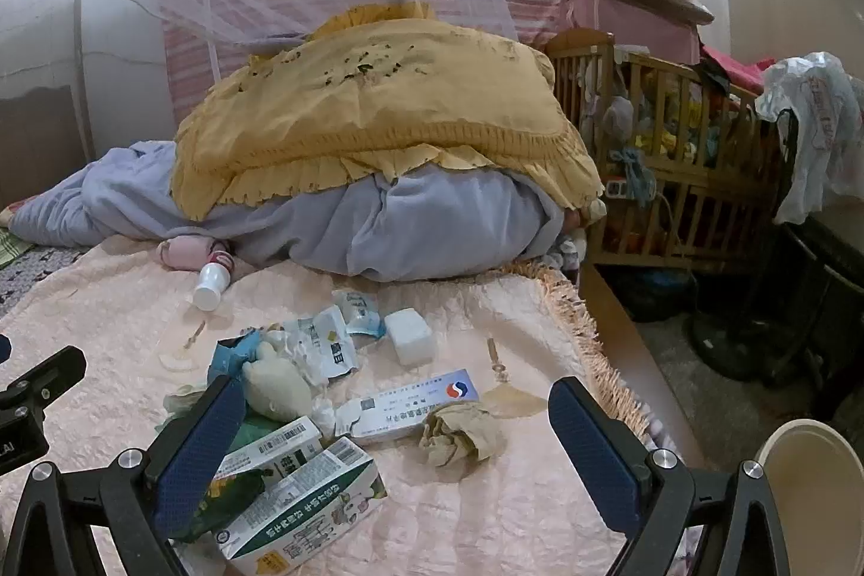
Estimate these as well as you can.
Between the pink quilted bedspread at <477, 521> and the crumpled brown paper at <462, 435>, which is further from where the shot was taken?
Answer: crumpled brown paper
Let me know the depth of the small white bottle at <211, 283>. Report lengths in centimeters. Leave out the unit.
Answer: 46.8
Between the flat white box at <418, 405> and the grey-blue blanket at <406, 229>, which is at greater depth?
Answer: grey-blue blanket
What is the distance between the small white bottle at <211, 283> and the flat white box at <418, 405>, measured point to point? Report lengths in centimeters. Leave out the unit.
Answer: 33.7
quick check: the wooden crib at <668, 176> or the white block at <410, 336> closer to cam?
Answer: white block
